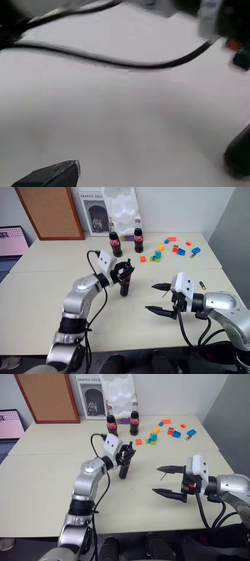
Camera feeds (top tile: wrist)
### Pixel (228,151): how much farther than pixel (219,7) (cm)?
Roughly 8.9 centimetres

### Give me the range from the camera to pixel (145,2). (Unit: cm)
Roughly 24.3 centimetres

### How much further from the lens than pixel (73,184) is pixel (239,47) (cm)?
Roughly 12.3 centimetres

### depth of pixel (71,2)
(Unit: cm)
Roughly 24.9 centimetres

### Report the depth value at pixel (75,1). (Unit: cm)
Roughly 24.9 centimetres

### distance pixel (71,2) and pixel (239,47)
(Unit: cm)
Roughly 11.5 centimetres

